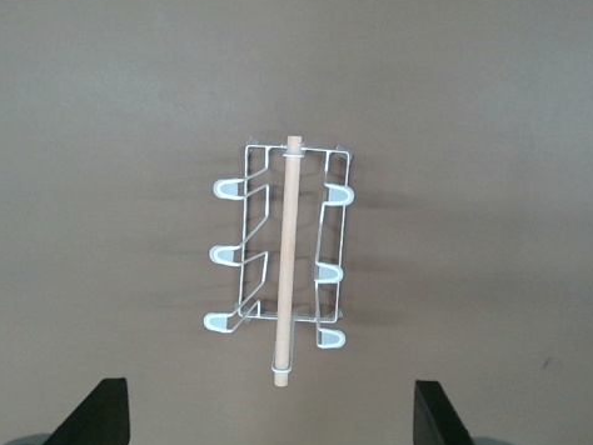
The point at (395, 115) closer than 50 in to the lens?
Yep

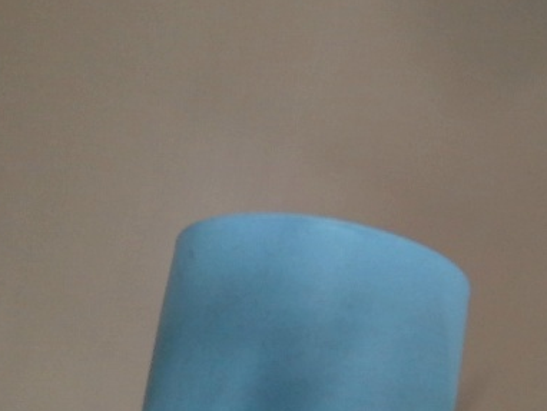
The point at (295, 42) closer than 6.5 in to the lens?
Nope

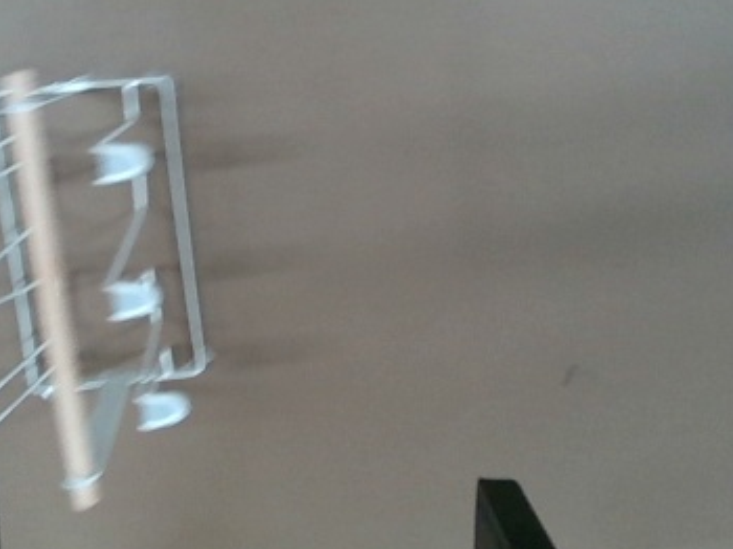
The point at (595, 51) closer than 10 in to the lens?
Nope

